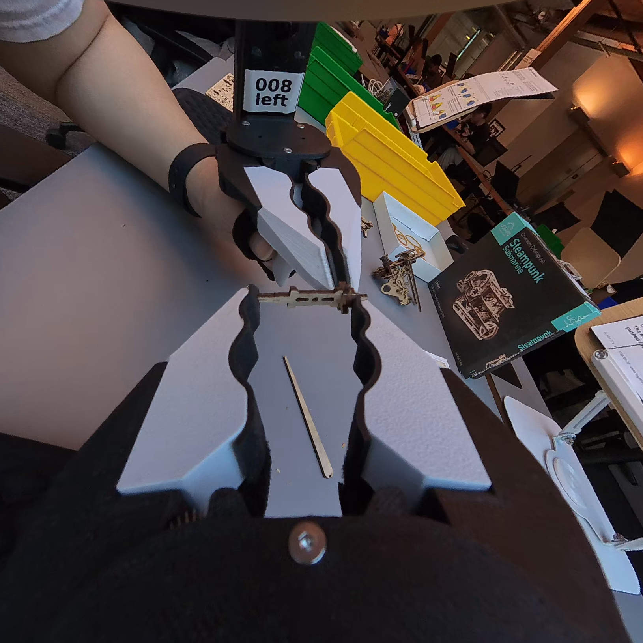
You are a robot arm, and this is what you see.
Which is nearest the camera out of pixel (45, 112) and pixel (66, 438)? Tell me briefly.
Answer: Of pixel (66, 438) and pixel (45, 112), the one nearer the lens is pixel (66, 438).
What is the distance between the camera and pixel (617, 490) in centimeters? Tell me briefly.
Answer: Pixel (617, 490) lies at roughly 106.6 cm from the camera.
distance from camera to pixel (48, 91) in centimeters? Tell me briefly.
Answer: Relative to the camera, pixel (48, 91) sits at a depth of 28.4 cm.
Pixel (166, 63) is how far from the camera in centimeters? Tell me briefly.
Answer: The estimated depth of pixel (166, 63) from the camera is 92.8 cm.
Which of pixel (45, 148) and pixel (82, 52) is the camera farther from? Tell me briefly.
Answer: Of pixel (45, 148) and pixel (82, 52), the camera is farther from pixel (45, 148).
